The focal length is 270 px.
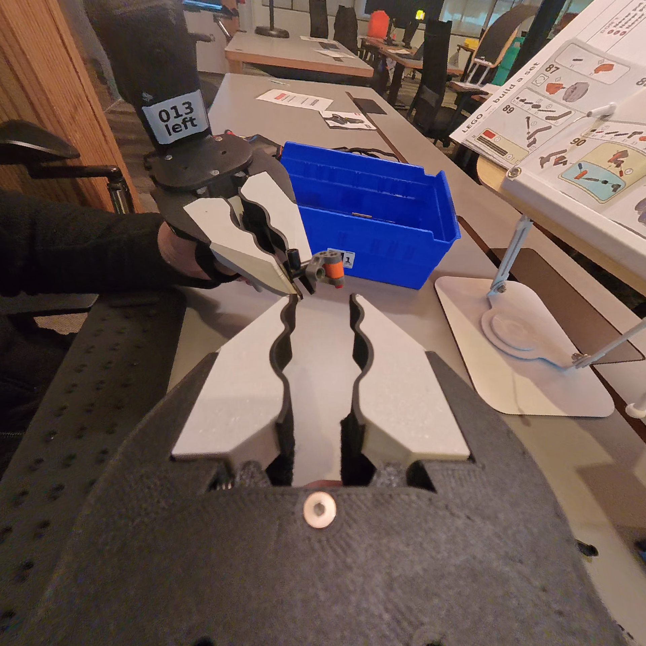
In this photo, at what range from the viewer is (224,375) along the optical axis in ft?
0.272

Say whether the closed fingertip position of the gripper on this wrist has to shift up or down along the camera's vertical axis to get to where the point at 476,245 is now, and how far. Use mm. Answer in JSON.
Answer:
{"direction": "up", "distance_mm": 133}

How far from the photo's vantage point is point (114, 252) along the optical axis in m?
0.296

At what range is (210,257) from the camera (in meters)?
0.195

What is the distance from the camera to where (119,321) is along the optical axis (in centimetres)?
30.1

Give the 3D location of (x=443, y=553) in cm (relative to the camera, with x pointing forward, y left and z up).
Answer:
(4.4, -2.0, -3.8)

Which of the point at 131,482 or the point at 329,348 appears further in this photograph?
the point at 329,348

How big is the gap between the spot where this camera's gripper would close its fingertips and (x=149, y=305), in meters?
0.268

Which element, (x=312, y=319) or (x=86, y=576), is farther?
(x=312, y=319)

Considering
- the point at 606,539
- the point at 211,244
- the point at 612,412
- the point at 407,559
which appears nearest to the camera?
the point at 407,559

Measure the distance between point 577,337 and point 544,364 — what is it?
0.316 ft

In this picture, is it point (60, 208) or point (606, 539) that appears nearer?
point (606, 539)

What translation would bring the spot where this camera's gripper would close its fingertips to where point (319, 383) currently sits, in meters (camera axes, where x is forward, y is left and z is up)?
(0.148, 0.004, -0.082)

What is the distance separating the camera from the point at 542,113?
0.294m

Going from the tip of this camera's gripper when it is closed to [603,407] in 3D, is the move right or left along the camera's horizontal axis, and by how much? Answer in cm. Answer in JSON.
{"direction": "right", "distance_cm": 32.3}

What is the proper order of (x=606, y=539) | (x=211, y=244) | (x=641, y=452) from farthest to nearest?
(x=641, y=452) → (x=606, y=539) → (x=211, y=244)

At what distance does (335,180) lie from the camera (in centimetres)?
50.2

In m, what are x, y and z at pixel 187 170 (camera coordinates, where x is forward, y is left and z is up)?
(0.192, 0.096, 0.108)

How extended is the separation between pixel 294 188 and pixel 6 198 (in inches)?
15.26

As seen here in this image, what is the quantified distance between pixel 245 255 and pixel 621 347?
0.525 meters

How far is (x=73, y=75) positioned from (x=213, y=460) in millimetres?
722

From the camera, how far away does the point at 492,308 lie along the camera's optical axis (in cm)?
39.5

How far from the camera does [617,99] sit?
25.6 centimetres

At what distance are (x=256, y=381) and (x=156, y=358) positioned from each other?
25.3cm

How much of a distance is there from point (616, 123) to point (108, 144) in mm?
795

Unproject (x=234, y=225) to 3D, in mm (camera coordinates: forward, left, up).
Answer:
(171, 56, 62)

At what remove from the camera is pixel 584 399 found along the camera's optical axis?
1.042ft
